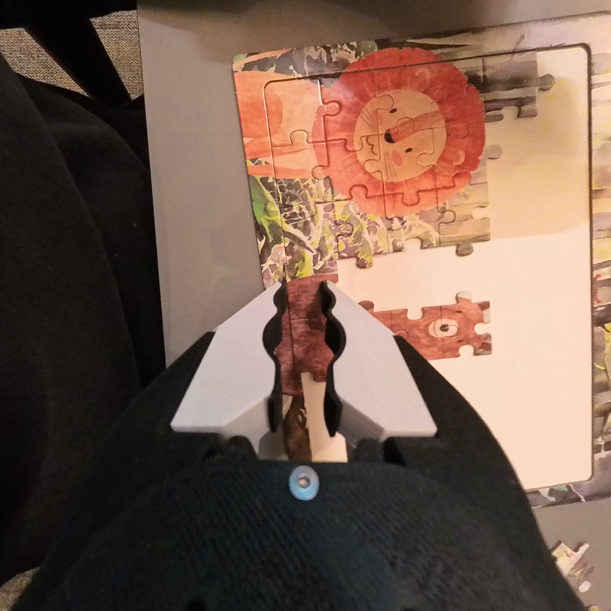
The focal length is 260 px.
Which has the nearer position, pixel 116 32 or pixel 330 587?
pixel 330 587

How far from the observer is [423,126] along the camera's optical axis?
15.0 centimetres

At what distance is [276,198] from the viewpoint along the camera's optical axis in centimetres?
15.3

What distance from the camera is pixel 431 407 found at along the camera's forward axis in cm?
6.8

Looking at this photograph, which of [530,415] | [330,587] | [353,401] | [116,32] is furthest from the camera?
[116,32]

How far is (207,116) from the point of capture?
147mm

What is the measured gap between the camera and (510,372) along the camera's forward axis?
0.17 metres

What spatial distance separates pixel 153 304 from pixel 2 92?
10.9cm

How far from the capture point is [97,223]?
145 mm

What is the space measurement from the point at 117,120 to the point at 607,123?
339 mm

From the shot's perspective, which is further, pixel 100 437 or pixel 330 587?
pixel 100 437

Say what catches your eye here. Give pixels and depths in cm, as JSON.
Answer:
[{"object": "bear strip", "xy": [440, 327], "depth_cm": 16.3}, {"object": "lion", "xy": [396, 132], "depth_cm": 15.0}]

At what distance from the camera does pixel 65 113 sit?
0.16m

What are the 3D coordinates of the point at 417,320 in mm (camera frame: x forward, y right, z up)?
(162, 71, -10)

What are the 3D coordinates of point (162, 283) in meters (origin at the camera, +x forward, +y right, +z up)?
(0.156, -0.087, 0.013)

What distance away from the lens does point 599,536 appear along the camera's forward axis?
179 mm

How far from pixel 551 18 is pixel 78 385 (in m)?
0.32

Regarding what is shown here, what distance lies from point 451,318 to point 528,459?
112 mm
